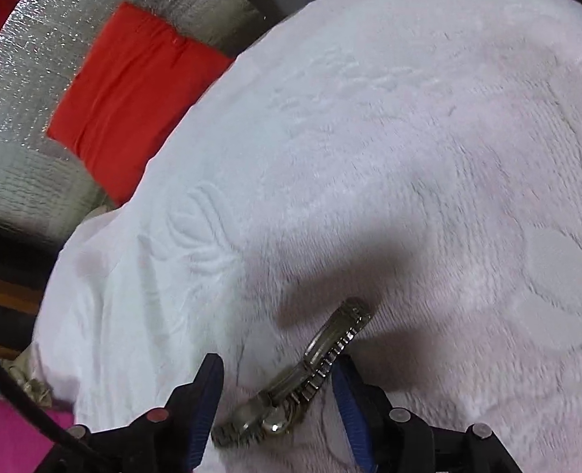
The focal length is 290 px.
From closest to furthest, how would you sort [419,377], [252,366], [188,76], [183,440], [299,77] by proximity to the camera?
[183,440] < [419,377] < [252,366] < [299,77] < [188,76]

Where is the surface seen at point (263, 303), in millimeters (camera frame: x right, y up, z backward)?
(-14, -36, -150)

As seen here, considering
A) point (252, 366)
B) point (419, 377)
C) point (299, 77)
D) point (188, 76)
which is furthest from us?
point (188, 76)

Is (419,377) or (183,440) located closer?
(183,440)

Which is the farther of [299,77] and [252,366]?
[299,77]

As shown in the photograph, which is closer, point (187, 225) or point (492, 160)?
point (492, 160)

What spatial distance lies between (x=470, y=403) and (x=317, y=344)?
0.07 m

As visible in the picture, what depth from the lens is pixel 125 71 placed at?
18.98 inches

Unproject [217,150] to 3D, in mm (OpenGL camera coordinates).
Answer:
(-70, 85, -267)

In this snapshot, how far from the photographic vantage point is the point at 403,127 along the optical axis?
0.468ft

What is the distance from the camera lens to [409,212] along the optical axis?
12.4cm

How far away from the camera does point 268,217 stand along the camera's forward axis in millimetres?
176

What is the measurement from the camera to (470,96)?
12.4 centimetres

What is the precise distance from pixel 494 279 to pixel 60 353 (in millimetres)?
678

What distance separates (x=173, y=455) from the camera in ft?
0.19

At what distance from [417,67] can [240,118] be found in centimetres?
17.3

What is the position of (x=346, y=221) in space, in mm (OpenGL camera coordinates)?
(27, 8, -141)

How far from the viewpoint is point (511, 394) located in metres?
0.07

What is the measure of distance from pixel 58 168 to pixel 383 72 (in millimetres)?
886

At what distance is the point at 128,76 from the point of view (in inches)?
19.06

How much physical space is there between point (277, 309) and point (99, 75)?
70.3 cm

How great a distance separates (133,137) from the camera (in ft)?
1.67
